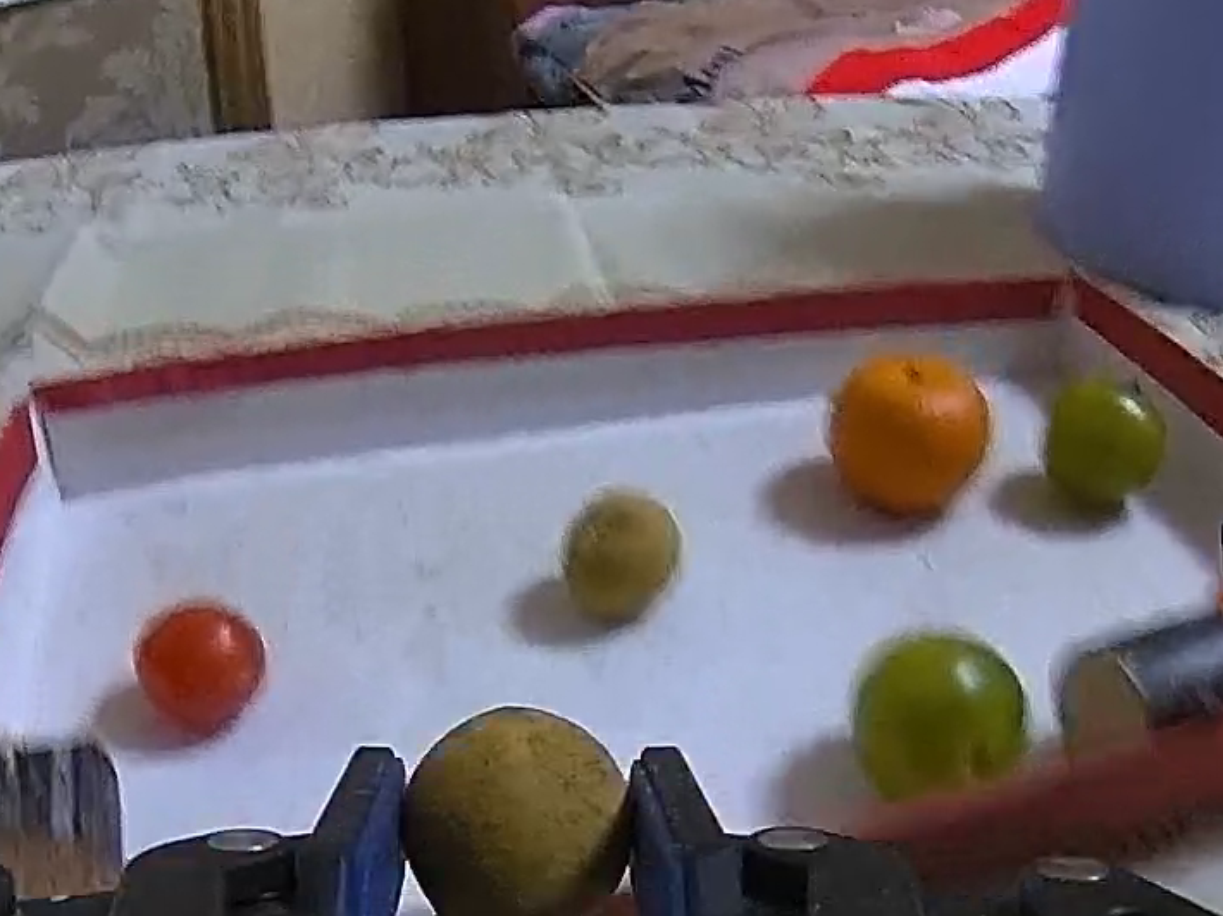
Input: Is the tan round fruit at pixel (512, 813) found to the left or right of the red cherry tomato at pixel (197, 658) in this wrist-cam image?
A: left
B: right
Output: B
Input: is the red cherry tomato at pixel (197, 658) less than 4cm across
A: Yes
B: No
Output: A
Input: If the robot picked up the tan round fruit at pixel (512, 813) and set it down at the red-rimmed tray at pixel (369, 495), would the object move farther from the camera or closer to the camera?
A: closer
B: farther
Output: B
Input: From the red cherry tomato at pixel (197, 658) to the red-rimmed tray at pixel (369, 495): what is the 3D move in camera-relative left/right, up/down and forward/back?
A: 3cm right; 3cm up; 8cm forward
B: 3cm right; 3cm down; 8cm forward
C: 3cm left; 3cm down; 8cm forward
D: 3cm left; 3cm up; 8cm forward
Output: A
Input: Image question: is the tan round fruit at pixel (512, 813) up or down from the red-rimmed tray at pixel (369, 495)?
A: down
B: up
Output: A
